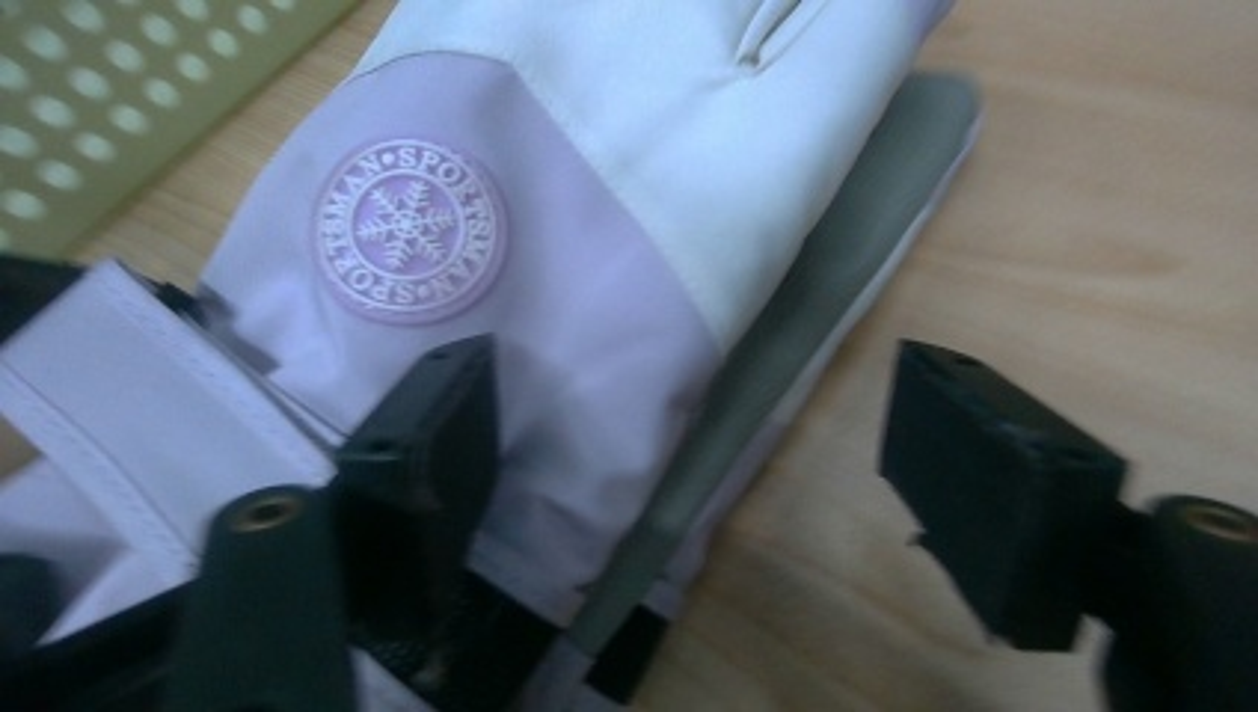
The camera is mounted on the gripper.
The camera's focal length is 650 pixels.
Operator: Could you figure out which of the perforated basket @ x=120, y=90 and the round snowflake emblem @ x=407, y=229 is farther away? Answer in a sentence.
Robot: Depth comparison of the perforated basket @ x=120, y=90 and the round snowflake emblem @ x=407, y=229: the farther is the perforated basket.
